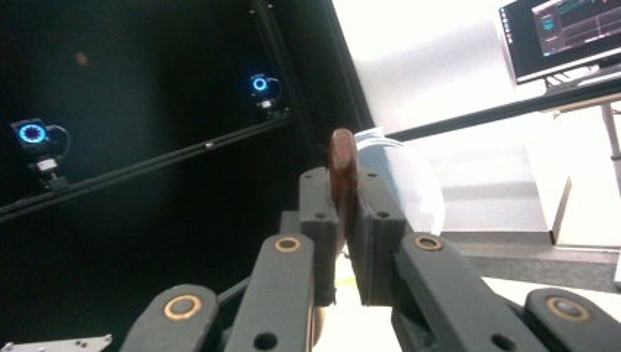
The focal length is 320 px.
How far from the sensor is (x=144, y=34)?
3.932ft

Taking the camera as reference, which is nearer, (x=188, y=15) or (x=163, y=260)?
(x=163, y=260)

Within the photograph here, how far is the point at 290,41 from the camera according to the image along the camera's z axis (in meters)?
1.594

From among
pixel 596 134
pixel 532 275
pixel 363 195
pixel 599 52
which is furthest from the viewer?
pixel 596 134

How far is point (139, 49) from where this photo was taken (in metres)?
1.185

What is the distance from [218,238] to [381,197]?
4.418ft

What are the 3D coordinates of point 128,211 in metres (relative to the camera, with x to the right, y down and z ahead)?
(-0.640, 0.128, 1.116)

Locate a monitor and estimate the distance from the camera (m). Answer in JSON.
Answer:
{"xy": [561, 33], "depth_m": 1.341}

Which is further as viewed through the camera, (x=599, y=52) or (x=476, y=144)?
(x=476, y=144)

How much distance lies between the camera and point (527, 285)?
18.99 inches

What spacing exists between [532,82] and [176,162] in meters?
1.616

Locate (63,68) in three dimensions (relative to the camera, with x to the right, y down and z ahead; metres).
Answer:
(-0.800, -0.348, 1.026)

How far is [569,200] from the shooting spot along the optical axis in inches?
77.61

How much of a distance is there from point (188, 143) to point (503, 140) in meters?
1.508

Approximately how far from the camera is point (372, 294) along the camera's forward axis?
8.2 centimetres

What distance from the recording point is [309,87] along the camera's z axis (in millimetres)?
1624

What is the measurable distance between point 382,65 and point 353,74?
0.187m

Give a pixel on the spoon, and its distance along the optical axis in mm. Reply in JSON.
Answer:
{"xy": [340, 172], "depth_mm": 90}

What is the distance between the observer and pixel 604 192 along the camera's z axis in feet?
6.333
